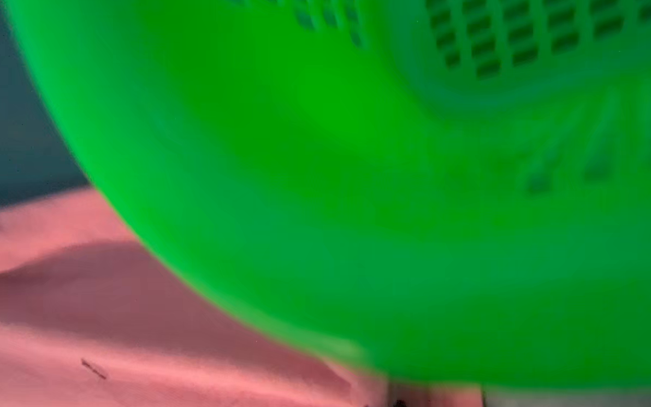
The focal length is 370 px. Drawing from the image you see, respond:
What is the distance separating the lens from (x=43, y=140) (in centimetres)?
22.2

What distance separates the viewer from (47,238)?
0.698 ft

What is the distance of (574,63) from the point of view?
0.102 metres

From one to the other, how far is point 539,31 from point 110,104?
0.112 m

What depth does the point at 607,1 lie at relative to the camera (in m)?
0.096

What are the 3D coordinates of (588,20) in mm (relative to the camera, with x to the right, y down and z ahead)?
(77, -50, 99)

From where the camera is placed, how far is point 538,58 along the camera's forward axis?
106 millimetres

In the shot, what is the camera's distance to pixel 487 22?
0.366ft

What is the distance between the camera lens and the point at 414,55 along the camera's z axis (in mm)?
120

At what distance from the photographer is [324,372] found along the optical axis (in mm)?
155

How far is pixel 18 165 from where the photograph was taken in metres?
0.235

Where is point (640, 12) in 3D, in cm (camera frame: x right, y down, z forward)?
(8.8, -5.0, 9.3)

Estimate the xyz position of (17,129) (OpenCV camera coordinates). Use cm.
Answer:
(-16.7, -3.8, 23.2)

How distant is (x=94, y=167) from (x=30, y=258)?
207 millimetres

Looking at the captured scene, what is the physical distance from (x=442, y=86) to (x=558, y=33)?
3.6 cm
